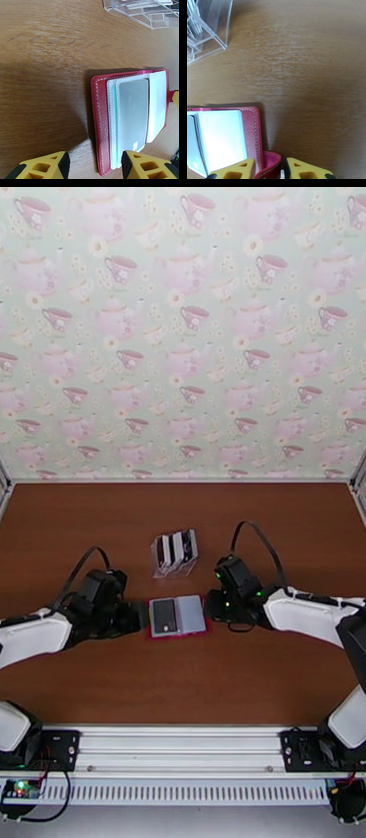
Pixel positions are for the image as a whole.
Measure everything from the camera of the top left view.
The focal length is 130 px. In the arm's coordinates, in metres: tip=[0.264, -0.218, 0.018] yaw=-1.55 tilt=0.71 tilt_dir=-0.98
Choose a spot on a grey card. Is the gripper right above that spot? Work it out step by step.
Grey card: pixel (132, 112)
Spot straight below the gripper: (89, 146)
Gap right in the picture ≈ 0.044 m
Gap up in the picture ≈ 0.026 m
Picture right, in the arm's axes = (cos(yaw), sin(yaw)) = (cos(-1.55), sin(-1.55)) = (0.021, -1.000)
Picture up, in the arm's axes = (-sin(yaw), cos(yaw)) = (1.000, 0.021)
Move = gap right · picture right + gap up · picture up = 0.044 · (0.021, -1.000) + 0.026 · (1.000, 0.021) = (0.027, -0.043) m
Goal = tip + move = (0.264, -0.218) + (0.027, -0.043) = (0.291, -0.261) m
Distance to move = √(0.027² + (-0.043)²) = 0.051 m
Lined up (within 0.02 m)? 0.051 ≥ 0.02, so no
